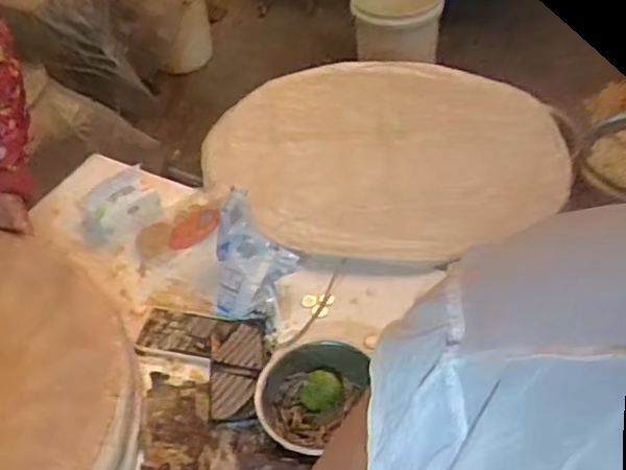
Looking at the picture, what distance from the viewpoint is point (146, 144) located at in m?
2.283

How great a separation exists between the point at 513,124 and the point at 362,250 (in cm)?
49.1

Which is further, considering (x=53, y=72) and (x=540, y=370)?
(x=53, y=72)

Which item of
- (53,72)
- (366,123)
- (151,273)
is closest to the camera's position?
(151,273)

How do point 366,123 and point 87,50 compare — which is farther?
point 87,50

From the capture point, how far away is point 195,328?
99.6cm

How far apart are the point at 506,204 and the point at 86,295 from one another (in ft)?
2.304

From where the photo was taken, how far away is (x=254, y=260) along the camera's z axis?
3.281 ft

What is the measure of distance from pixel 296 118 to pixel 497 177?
0.408 metres

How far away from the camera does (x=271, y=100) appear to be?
1.365 metres

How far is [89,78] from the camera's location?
2119mm

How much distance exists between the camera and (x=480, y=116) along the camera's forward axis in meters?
1.380

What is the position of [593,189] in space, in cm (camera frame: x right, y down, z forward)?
(73.7, -11.9, 175.2)

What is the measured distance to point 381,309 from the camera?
1.010 m

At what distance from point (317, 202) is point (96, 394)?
0.480 meters

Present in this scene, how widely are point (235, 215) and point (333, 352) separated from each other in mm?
268

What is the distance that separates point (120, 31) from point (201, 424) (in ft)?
5.192

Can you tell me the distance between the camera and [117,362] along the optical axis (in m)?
0.910

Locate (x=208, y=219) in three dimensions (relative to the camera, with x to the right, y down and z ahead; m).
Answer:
(-0.166, -0.024, 1.058)

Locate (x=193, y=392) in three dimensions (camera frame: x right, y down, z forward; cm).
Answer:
(-16.3, 21.4, 90.9)

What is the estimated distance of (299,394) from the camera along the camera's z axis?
894mm

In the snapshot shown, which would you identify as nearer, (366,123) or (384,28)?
(366,123)

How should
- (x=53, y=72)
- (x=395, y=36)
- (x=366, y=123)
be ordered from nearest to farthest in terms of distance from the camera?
(x=366, y=123) < (x=53, y=72) < (x=395, y=36)
